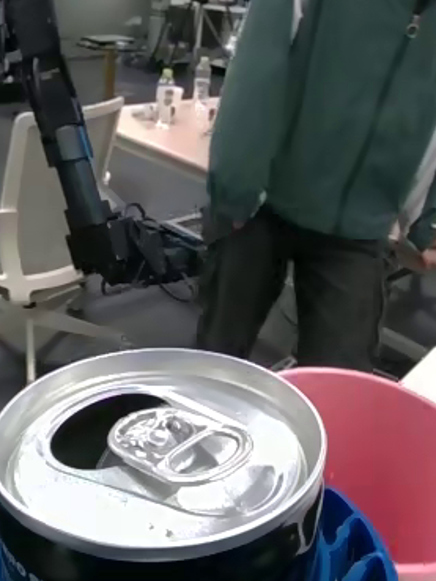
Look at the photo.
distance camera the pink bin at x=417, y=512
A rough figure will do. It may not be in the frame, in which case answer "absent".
417 millimetres.
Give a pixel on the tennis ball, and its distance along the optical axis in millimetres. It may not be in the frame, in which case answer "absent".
absent
